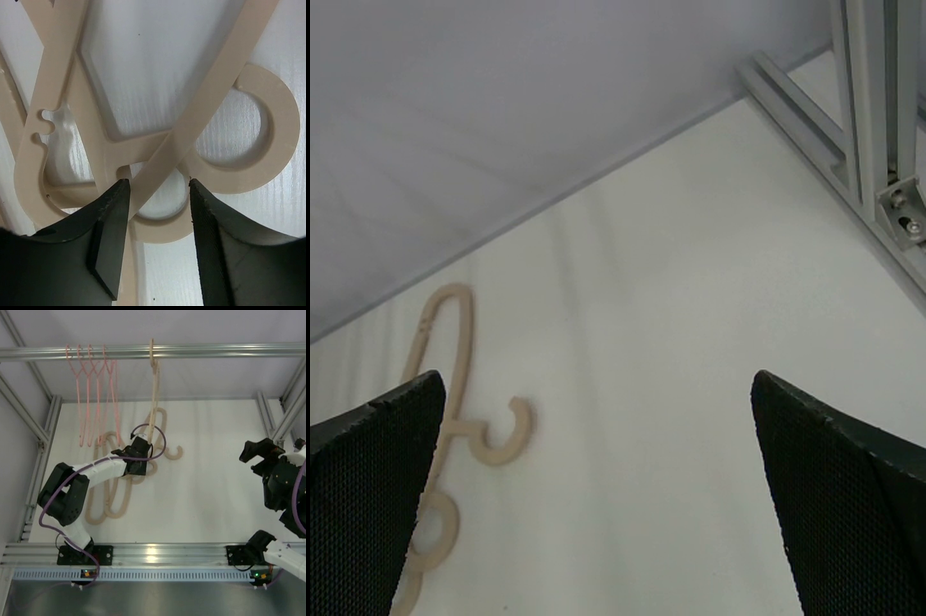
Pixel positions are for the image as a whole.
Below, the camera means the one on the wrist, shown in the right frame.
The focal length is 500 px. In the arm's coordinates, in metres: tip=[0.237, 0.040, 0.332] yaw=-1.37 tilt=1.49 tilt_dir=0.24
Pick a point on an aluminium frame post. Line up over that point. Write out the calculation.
Aluminium frame post: pixel (871, 116)
Going straight down, the gripper lands at: (785, 553)
Offset right in the picture ~ 0.142 m
Offset up in the picture ~ 0.256 m
Picture right, in the arm's axes = (cos(yaw), sin(yaw)) = (cos(-1.37), sin(-1.37)) = (0.199, -0.980)
Picture up, in the arm's axes = (-sin(yaw), cos(yaw)) = (0.980, 0.199)
Move = offset right * picture right + offset up * picture up = 0.142 * (0.199, -0.980) + 0.256 * (0.980, 0.199) = (0.279, -0.088) m
Target = tip + move = (0.237, 0.040) + (0.279, -0.088) = (0.516, -0.048) m
Length of the move = sqrt(0.279**2 + (-0.088)**2) = 0.293 m
Lined up to begin with (within 0.02 m)? 0.293 >= 0.02, so no
